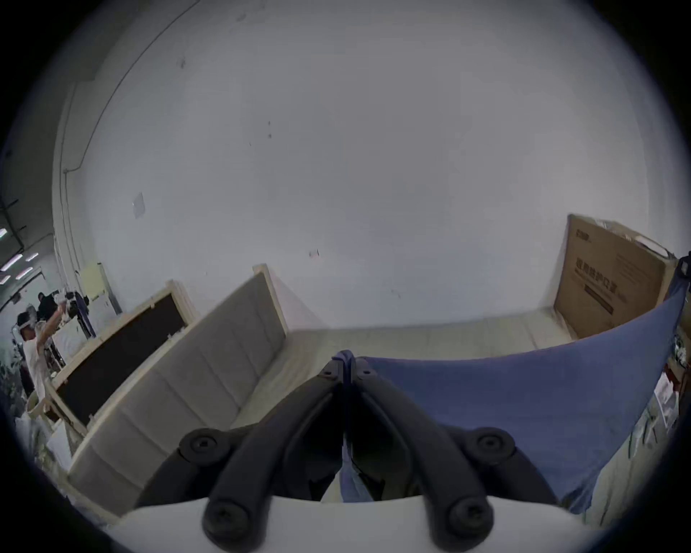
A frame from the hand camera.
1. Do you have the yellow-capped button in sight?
no
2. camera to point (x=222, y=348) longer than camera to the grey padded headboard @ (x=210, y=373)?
yes
